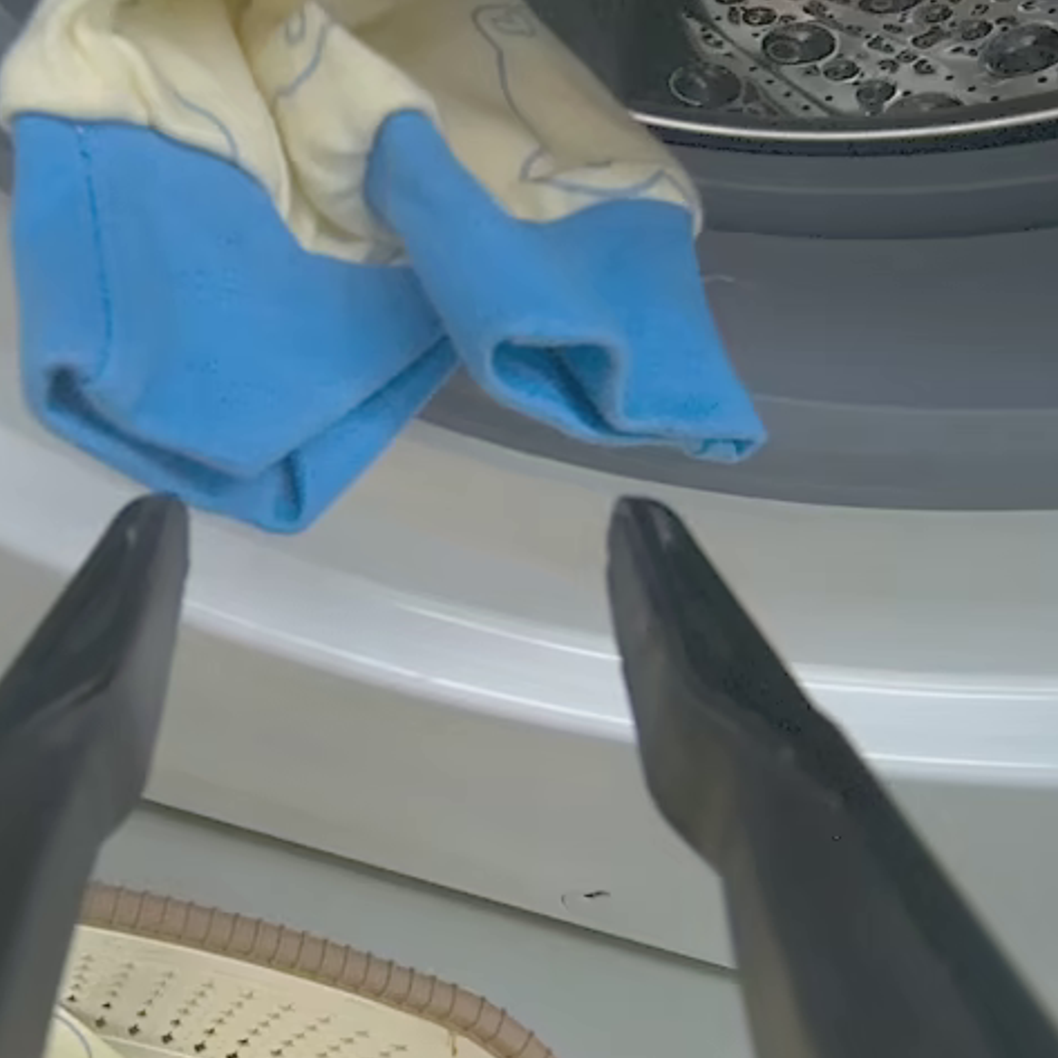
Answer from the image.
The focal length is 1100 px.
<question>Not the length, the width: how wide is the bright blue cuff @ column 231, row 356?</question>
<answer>4.2 cm.</answer>
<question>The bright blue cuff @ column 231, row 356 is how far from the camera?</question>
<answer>14.3 cm.</answer>
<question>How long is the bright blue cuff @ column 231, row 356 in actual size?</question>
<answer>6.0 cm.</answer>
